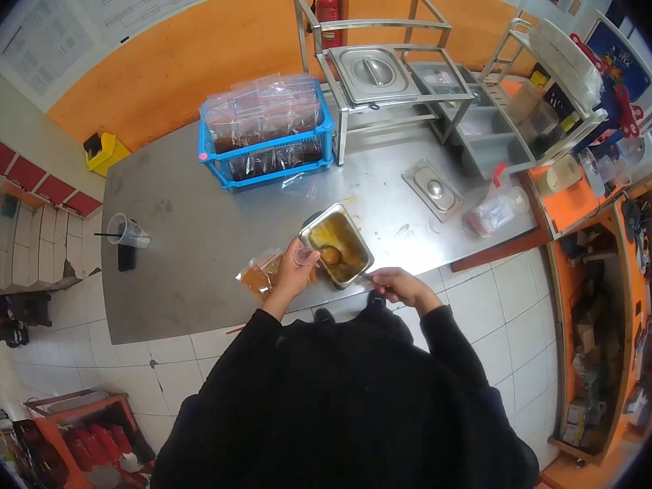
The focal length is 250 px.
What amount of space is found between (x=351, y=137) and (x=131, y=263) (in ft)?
2.728

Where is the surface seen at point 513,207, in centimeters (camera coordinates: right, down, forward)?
(53.7, -10.4, 56.4)

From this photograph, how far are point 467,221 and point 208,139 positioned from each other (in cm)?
70.3

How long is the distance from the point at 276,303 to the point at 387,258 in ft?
1.023

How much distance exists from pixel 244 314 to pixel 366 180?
47.3cm

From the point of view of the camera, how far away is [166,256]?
64.2 cm

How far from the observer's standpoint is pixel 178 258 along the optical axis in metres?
0.635

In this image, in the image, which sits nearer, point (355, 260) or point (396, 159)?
point (355, 260)

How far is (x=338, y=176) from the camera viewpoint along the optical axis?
0.682 metres

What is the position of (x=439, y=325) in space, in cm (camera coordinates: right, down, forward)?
(19.6, 13.8, 38.4)

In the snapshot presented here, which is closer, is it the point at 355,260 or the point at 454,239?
the point at 355,260

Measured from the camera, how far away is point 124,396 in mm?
1116

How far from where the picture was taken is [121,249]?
614mm

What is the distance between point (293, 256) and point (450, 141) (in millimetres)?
578

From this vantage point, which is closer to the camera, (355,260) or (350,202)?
(355,260)

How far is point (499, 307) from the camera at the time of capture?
1318mm

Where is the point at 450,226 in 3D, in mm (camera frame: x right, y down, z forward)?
(348, -50, 636)

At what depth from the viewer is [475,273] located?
137.1 centimetres

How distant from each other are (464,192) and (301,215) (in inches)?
19.22

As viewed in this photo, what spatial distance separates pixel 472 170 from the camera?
2.184 ft

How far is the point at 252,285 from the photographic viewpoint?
1.966 feet
